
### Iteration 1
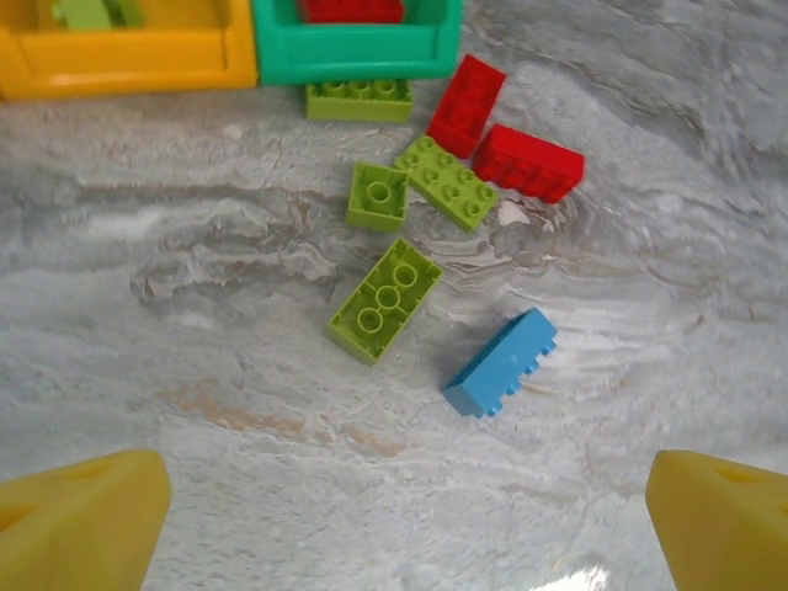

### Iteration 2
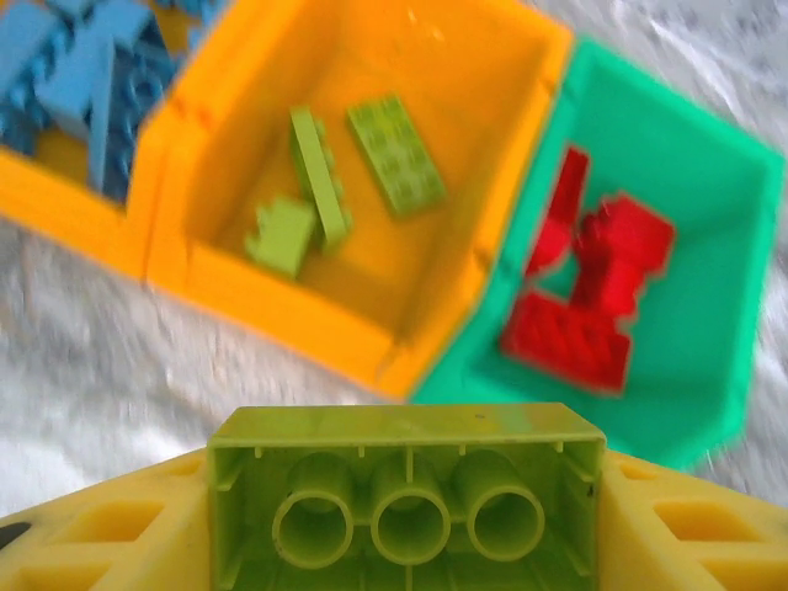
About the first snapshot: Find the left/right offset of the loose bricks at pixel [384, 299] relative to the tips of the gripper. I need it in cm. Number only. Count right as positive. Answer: -1.2
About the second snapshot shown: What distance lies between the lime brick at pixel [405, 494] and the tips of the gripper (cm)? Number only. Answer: 1.9
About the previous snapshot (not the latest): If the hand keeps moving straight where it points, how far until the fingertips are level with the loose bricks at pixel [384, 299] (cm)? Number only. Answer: 16.7
